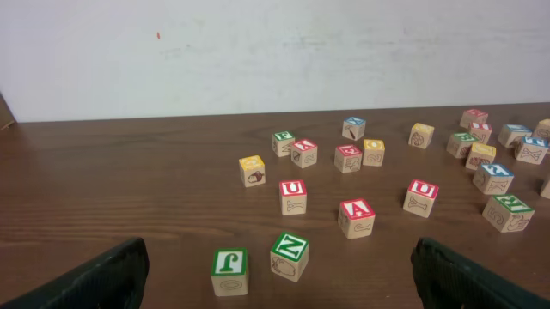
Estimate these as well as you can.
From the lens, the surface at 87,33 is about 535 mm away.
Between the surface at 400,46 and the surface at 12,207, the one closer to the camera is the surface at 12,207.
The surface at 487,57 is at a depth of 580 mm.
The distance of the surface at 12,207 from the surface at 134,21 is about 369 mm.
